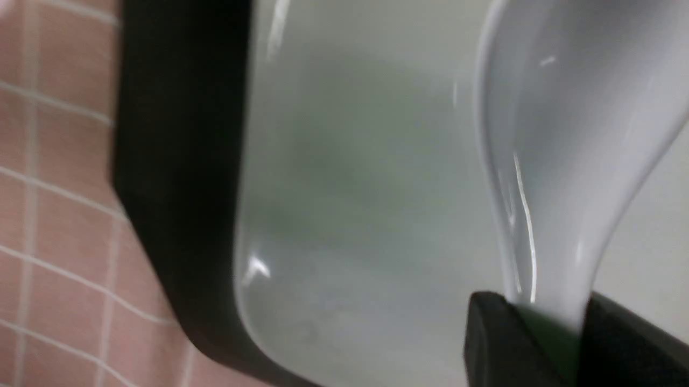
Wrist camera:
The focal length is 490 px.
Tell me the distance between the spot at (350, 187) and the tray at (177, 161). Give it in centimetres. Return JSON. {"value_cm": 7.4}
Please tell me the depth of the spot at (68, 310) as seen from the camera. Give it in centimetres. Return JSON. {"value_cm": 23.9}
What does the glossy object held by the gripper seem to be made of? Shiny plastic or ceramic
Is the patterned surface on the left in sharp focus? No, it is blurry
Length of the straight line joining the spot at (385, 344) and the spot at (63, 334), in centimetres? Return JSON. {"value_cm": 16.2}
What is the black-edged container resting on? It is resting on a pinkish-brown surface with a pattern of white lines.
